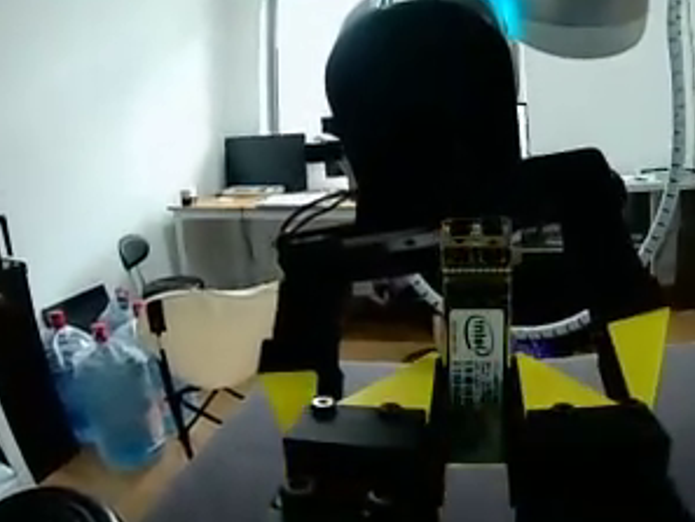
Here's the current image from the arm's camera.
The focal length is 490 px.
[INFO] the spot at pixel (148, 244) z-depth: 2.41 m.
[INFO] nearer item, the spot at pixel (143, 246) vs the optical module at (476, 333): The optical module at (476, 333).
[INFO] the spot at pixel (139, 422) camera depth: 1.59 m.
